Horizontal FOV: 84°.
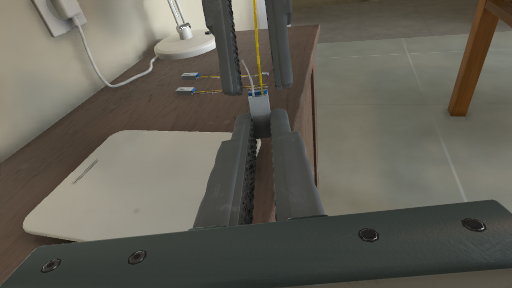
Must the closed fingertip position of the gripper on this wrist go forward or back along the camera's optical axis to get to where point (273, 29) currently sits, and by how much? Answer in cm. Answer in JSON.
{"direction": "back", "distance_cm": 2.5}

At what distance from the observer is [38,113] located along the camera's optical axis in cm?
47.7

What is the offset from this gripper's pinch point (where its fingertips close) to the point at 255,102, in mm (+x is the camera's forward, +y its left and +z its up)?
(-16, 6, 15)

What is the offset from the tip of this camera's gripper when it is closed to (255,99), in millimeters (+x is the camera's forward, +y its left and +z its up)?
(-17, 6, 17)

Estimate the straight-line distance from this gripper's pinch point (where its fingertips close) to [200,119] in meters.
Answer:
0.24

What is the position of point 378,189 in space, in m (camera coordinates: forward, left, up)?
(1.291, -0.550, -0.204)

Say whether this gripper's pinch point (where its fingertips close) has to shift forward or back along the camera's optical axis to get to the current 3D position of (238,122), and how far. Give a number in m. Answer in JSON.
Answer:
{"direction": "back", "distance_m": 0.020}

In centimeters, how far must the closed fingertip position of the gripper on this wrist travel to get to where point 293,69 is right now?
34.7

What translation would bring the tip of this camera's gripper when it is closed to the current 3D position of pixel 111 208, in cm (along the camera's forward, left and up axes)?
(7.9, 15.0, -7.7)

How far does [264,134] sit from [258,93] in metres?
0.03

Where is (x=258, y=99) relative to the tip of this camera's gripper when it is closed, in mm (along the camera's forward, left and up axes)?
(-17, 4, 17)

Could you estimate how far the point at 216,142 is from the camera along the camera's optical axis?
350 millimetres

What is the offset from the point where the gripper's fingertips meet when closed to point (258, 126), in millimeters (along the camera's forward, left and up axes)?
(-9, 4, 0)

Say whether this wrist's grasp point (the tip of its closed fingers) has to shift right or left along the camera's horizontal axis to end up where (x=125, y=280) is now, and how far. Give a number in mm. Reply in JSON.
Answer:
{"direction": "left", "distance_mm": 36}

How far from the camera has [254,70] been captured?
549mm

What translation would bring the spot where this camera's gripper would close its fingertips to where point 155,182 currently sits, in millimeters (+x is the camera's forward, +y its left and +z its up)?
(100, 113, -54)

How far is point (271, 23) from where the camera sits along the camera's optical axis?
18.2 cm

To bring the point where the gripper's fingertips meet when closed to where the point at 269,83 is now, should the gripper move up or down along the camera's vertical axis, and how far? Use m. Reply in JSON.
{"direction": "up", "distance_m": 0.092}
